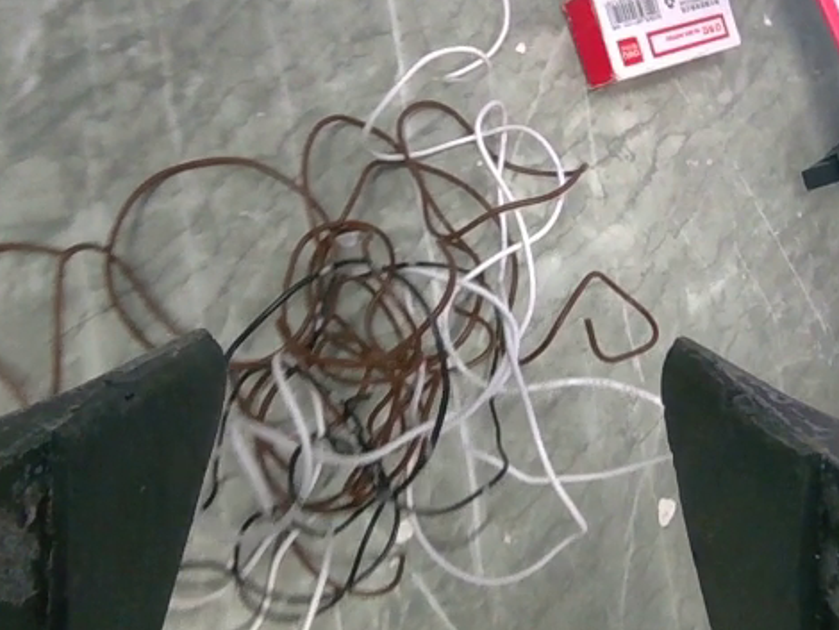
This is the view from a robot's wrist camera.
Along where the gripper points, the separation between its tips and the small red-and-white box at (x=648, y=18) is 7 inches.
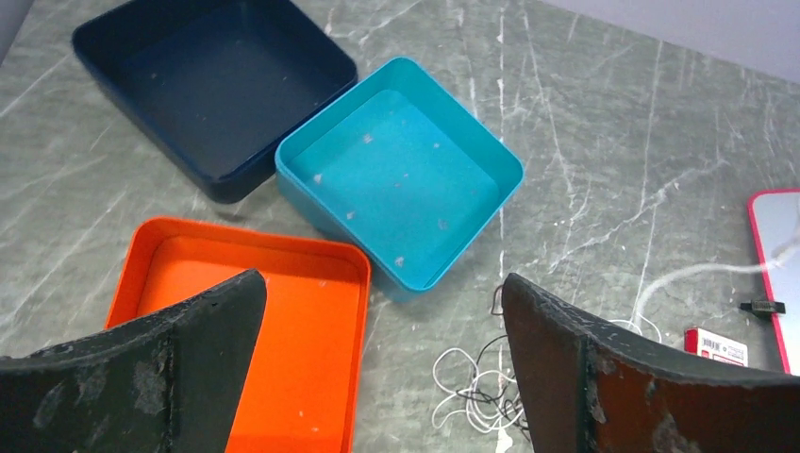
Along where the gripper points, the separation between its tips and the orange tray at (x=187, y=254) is 5 inches.
